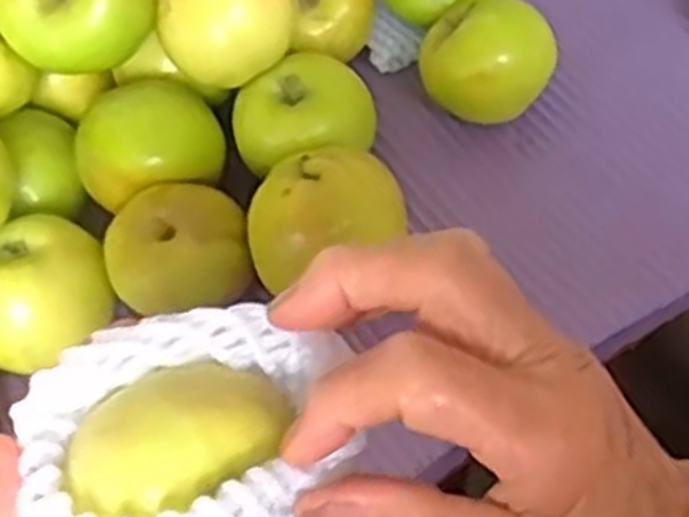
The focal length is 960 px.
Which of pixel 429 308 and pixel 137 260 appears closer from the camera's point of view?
pixel 429 308

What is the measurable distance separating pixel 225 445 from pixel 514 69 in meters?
0.255

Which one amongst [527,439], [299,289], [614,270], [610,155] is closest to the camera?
[527,439]

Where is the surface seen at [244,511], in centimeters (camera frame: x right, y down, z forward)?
(-2.3, 6.0, 23.1)

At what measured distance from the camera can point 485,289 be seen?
0.237m

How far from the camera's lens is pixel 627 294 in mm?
388

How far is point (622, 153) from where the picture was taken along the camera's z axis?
17.27 inches

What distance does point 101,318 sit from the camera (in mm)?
411

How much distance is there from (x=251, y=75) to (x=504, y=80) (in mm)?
113

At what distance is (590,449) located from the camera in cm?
22.2

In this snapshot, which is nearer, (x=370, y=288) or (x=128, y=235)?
(x=370, y=288)

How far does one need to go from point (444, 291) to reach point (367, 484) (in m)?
0.051

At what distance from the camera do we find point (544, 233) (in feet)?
1.377

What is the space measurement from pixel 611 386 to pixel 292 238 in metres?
0.173

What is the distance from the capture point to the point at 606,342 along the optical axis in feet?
1.235

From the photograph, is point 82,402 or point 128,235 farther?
point 128,235

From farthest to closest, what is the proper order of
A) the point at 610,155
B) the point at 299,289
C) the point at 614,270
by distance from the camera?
the point at 610,155
the point at 614,270
the point at 299,289

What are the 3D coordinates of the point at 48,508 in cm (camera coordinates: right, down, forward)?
(-7.0, 5.9, 23.9)

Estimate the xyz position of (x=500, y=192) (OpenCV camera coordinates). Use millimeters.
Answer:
(72, -30, 436)

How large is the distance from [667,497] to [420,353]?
81 mm

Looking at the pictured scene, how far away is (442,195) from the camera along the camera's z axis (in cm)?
44.1

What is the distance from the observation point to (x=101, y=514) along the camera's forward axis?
23.3cm
